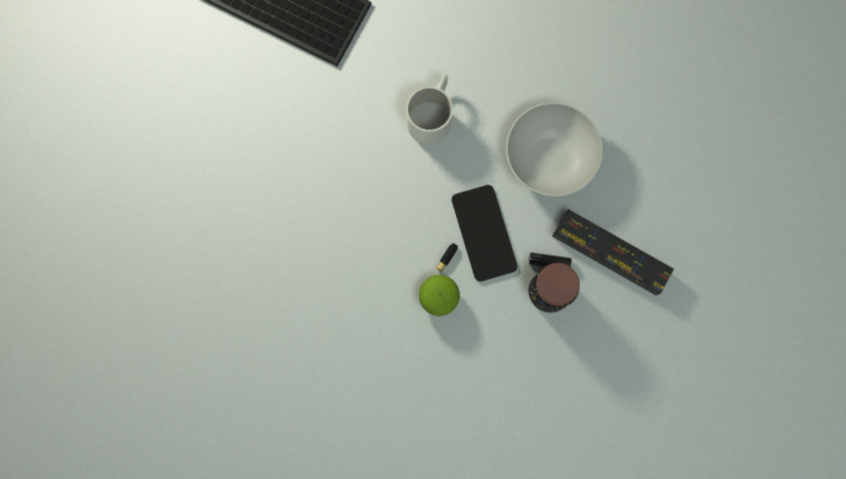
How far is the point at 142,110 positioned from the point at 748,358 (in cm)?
111.6

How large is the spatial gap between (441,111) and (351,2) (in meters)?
0.249

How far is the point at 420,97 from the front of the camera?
168.6cm

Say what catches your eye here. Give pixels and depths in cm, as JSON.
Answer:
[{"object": "mug", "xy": [429, 113], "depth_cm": 172.3}, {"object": "bowl", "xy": [554, 149], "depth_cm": 171.4}]

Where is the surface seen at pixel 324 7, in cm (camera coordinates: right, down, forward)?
(-17.2, -40.5, 173.9)

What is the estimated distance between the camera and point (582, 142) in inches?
67.00

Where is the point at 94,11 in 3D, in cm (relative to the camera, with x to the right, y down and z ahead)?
(-57.9, -40.2, 175.4)

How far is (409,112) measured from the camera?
1701mm

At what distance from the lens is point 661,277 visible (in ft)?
5.405

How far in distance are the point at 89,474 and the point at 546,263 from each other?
0.828 m

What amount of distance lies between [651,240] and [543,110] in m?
0.289

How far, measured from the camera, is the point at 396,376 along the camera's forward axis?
1656mm

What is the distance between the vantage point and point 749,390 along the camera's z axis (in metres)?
1.654

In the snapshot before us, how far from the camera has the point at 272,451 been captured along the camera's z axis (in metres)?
1.635

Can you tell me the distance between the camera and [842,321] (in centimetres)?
167.3
